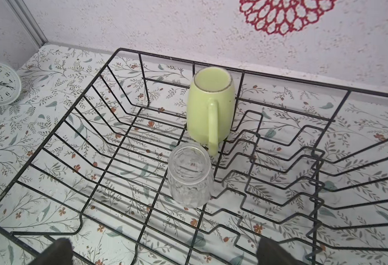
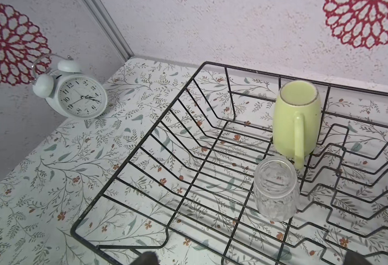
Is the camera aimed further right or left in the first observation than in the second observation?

right

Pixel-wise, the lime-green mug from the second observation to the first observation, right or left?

left

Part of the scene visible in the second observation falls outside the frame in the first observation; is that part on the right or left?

left

